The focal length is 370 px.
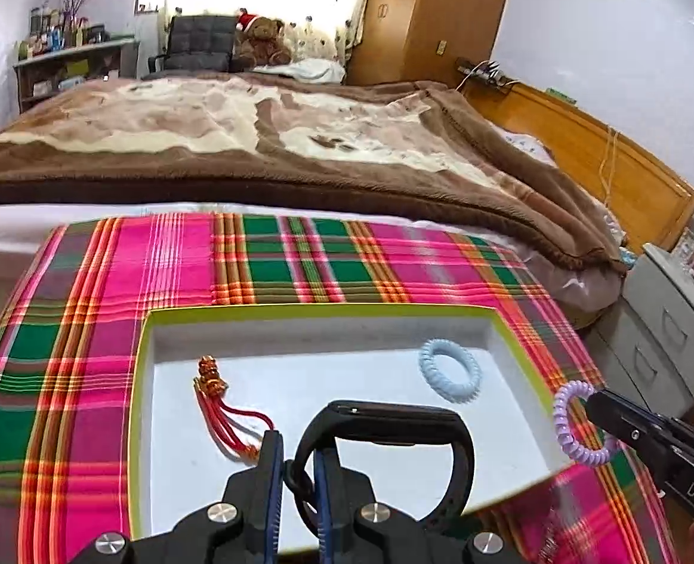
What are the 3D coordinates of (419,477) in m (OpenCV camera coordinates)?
(0.048, 0.115, 0.197)

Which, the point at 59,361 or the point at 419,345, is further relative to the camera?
the point at 419,345

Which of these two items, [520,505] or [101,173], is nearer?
[520,505]

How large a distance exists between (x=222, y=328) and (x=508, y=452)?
221 millimetres

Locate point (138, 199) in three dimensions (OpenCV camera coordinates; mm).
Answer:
(-278, -124, 437)

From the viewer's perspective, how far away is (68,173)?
1.332ft

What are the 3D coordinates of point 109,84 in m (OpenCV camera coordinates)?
(-0.956, -0.917, 1.176)

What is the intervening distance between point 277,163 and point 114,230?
382 millimetres

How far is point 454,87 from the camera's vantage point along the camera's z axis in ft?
6.08

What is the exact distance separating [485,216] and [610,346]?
62.0 cm

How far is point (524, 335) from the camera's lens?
346 mm

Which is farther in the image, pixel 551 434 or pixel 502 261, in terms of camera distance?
pixel 502 261

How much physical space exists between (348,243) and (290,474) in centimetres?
29.7

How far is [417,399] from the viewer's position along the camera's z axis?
0.803 feet

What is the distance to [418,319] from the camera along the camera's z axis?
0.28 metres

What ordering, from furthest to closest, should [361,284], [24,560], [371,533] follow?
[361,284] > [24,560] > [371,533]

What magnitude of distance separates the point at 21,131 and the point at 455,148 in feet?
4.35

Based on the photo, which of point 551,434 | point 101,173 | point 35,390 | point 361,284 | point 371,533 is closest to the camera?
point 371,533

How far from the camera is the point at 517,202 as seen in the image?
693 mm

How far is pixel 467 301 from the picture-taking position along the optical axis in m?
0.36

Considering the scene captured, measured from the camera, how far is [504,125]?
1636 millimetres

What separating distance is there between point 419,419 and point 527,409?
0.20 metres

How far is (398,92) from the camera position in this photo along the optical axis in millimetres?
1714
